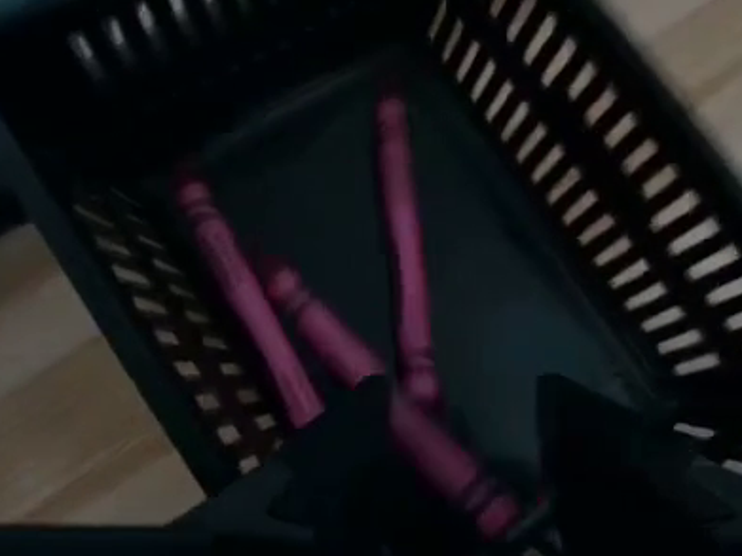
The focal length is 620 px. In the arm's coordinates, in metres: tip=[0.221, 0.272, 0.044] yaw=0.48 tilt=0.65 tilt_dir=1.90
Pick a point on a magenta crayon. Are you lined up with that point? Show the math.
Magenta crayon: at (422, 386)
Spot straight below the gripper: (441, 427)
Error right in the image ≈ -0.005 m
Error up in the image ≈ 0.009 m
Image right, in the arm's axes = (cos(yaw), sin(yaw)) = (cos(0.48), sin(0.48)) = (0.887, 0.462)
Image up, in the arm's axes = (-sin(yaw), cos(yaw)) = (-0.462, 0.887)
Move = error right × image right + error up × image up = -0.005 × (0.887, 0.462) + 0.009 × (-0.462, 0.887) = (-0.009, 0.006) m
Goal = tip + move = (0.221, 0.272) + (-0.009, 0.006) = (0.212, 0.278) m
Length of the move = √((-0.009)² + 0.006²) = 0.011 m
Lined up (within 0.02 m)? 0.011 < 0.02, so yes
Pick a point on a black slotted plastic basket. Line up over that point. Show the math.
Black slotted plastic basket: at (615, 270)
Spot straight below the gripper: (441, 427)
Error right in the image ≈ 0.042 m
Error up in the image ≈ 0.038 m
Image right, in the arm's axes = (cos(yaw), sin(yaw)) = (cos(0.48), sin(0.48)) = (0.887, 0.462)
Image up, in the arm's axes = (-sin(yaw), cos(yaw)) = (-0.462, 0.887)
Move = error right × image right + error up × image up = 0.042 × (0.887, 0.462) + 0.038 × (-0.462, 0.887) = (0.020, 0.053) m
Goal = tip + move = (0.221, 0.272) + (0.020, 0.053) = (0.241, 0.325) m
Length of the move = √(0.020² + 0.053²) = 0.057 m
Lined up already (within 0.02 m)? 0.057 ≥ 0.02, so no
